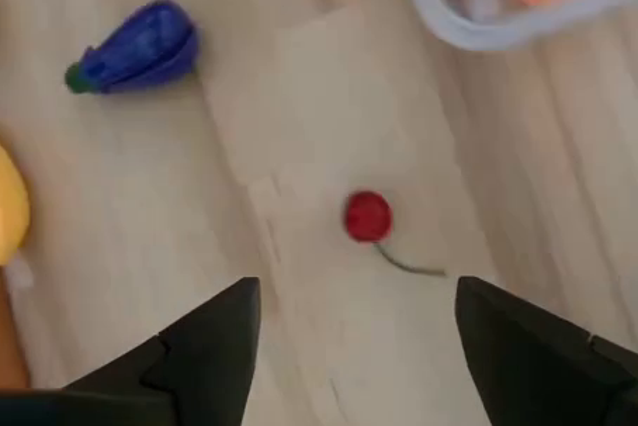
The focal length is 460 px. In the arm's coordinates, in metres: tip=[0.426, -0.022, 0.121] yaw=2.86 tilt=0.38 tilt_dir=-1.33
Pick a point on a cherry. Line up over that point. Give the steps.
Cherry: at (366, 217)
Going straight down, the gripper lands at: (394, 245)
Gap right in the image ≈ -0.013 m
Gap up in the image ≈ 0.015 m
Image right, in the arm's axes = (cos(yaw), sin(yaw)) = (cos(2.86), sin(2.86)) = (-0.961, 0.278)
Image up, in the arm's axes = (-sin(yaw), cos(yaw)) = (-0.278, -0.961)
Move = gap right · image right + gap up · image up = -0.013 · (-0.961, 0.278) + 0.015 · (-0.278, -0.961) = (0.008, -0.018) m
Goal = tip + move = (0.426, -0.022) + (0.008, -0.018) = (0.434, -0.040) m
Distance to move = √(0.008² + (-0.018)²) = 0.01970 m
Lined up before moving (within 0.02 m)? 0.01970 < 0.02, so yes
